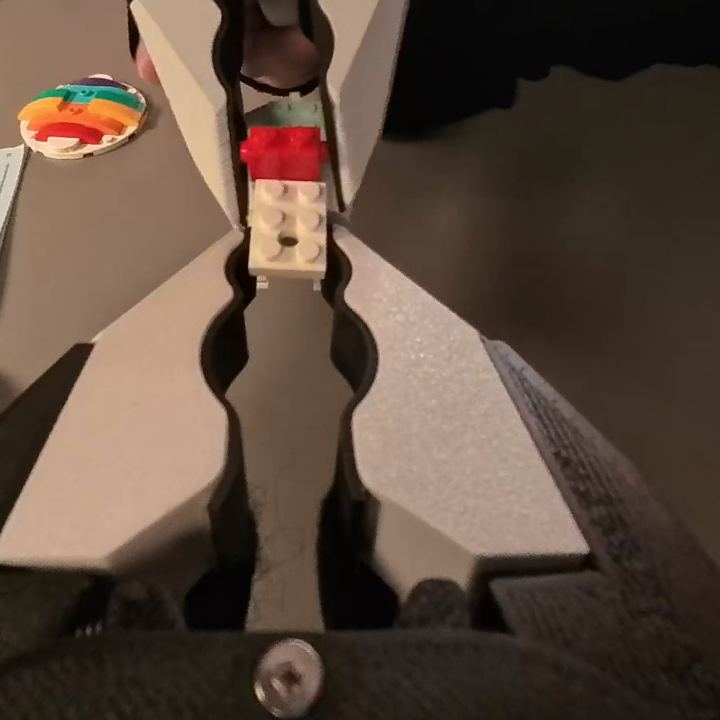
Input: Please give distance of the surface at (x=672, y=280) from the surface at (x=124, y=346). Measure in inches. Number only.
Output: 8.5
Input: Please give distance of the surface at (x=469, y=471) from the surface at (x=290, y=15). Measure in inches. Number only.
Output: 6.8
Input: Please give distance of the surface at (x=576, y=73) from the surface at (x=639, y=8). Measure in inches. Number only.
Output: 1.9
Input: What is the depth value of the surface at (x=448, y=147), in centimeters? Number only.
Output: 27.1
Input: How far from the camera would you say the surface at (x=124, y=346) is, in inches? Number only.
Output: 3.6
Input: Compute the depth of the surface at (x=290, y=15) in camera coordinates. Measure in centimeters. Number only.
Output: 18.2
